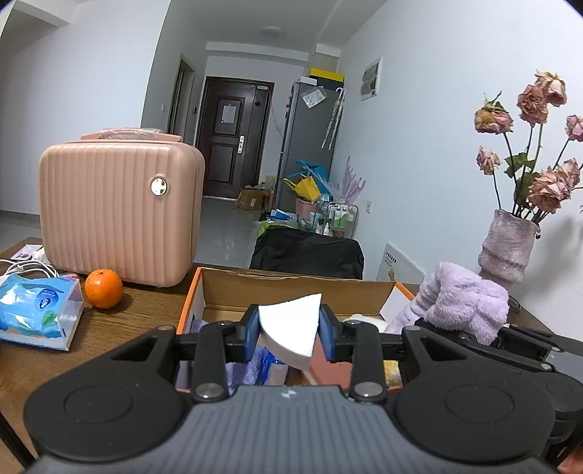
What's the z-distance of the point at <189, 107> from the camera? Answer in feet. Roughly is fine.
11 ft.
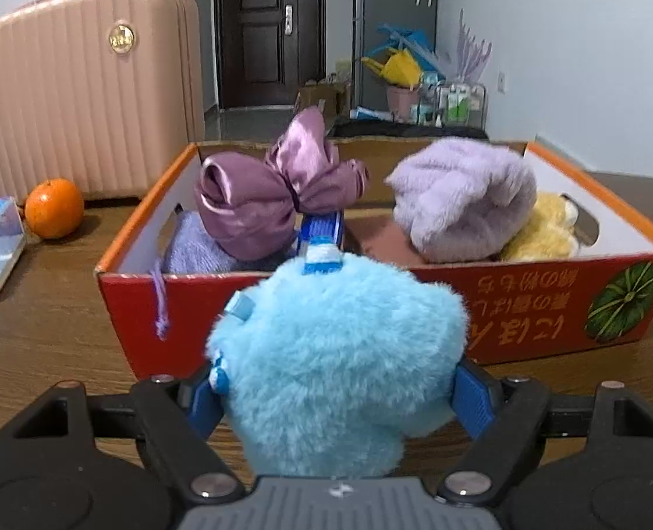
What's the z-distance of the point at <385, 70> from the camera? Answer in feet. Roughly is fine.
8 ft.
